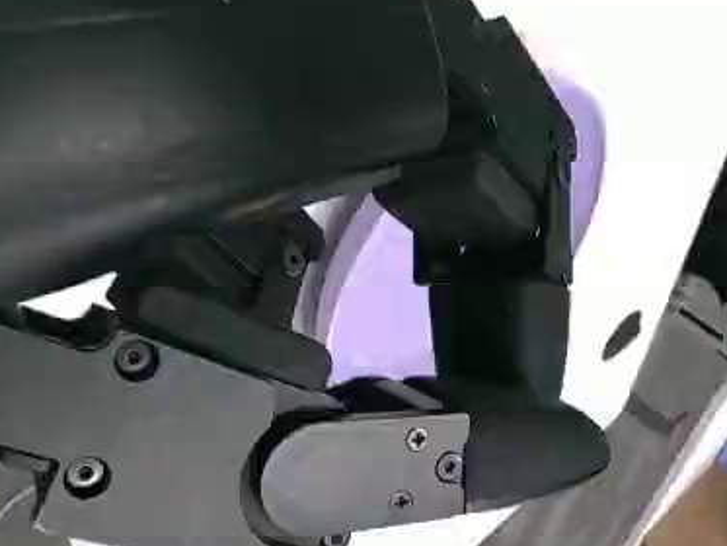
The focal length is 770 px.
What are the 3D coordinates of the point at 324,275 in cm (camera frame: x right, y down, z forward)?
(-1.6, 0.2, 34.2)

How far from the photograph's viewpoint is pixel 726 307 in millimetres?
908

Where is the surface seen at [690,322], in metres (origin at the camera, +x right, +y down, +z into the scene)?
(0.428, 0.063, 0.963)

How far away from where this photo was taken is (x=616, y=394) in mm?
822

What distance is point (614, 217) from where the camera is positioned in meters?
0.534

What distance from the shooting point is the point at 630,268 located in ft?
2.034

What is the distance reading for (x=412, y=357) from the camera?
1.417ft

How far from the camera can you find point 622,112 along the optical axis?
1.484 ft

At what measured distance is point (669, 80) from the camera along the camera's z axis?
47.1 cm

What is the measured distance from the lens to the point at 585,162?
1.305 feet

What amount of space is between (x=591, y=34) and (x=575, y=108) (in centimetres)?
4.8

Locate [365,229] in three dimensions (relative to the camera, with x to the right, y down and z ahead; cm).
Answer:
(0.1, -1.7, 31.6)

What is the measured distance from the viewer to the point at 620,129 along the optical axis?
46.6cm
